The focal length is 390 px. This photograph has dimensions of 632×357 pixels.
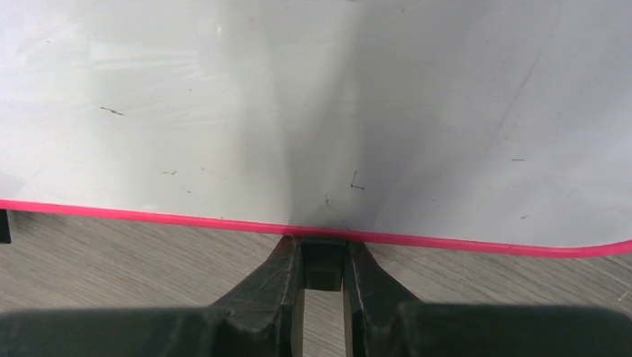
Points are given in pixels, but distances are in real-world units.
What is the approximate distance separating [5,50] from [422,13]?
122 millimetres

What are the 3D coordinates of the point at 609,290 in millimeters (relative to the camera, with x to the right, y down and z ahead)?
(125, 48, 158)

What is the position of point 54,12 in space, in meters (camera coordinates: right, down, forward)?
(-0.074, -0.047, 0.115)

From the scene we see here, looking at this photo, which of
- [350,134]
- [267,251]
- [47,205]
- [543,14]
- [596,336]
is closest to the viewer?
[596,336]

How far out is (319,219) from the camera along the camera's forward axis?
0.443ft

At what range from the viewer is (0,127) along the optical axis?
0.132 metres

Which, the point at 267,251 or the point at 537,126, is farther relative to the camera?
the point at 267,251

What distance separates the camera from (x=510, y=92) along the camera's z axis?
4.21 inches

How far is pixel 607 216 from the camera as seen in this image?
12.1 cm

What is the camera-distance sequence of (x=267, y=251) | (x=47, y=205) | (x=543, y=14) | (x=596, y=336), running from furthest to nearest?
(x=267, y=251)
(x=47, y=205)
(x=543, y=14)
(x=596, y=336)

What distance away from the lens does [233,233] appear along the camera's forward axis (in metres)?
0.168

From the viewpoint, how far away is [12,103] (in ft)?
0.423

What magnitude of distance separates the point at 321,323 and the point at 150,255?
81 millimetres

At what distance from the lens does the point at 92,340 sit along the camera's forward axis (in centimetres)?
3.3

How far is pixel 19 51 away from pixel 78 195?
48 mm

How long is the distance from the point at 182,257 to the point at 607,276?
181mm

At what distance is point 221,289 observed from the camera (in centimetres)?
17.4

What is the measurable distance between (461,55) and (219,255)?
123mm

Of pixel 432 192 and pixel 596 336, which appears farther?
pixel 432 192

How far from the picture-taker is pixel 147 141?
0.130m

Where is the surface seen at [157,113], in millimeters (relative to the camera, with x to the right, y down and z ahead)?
(-49, -20, 125)

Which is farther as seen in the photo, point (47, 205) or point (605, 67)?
point (47, 205)
